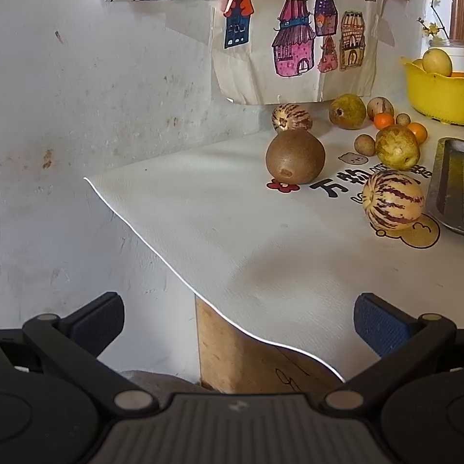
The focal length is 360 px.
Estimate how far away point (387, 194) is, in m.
0.26
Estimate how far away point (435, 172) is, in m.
0.37
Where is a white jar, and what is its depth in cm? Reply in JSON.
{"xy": [455, 48], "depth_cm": 54.0}
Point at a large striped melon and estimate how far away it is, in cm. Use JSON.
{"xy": [393, 199], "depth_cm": 26.0}
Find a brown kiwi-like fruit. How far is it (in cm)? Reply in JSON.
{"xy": [296, 153], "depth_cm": 33.6}
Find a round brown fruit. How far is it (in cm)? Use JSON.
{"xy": [363, 144], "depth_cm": 43.0}
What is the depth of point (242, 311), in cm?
21.0
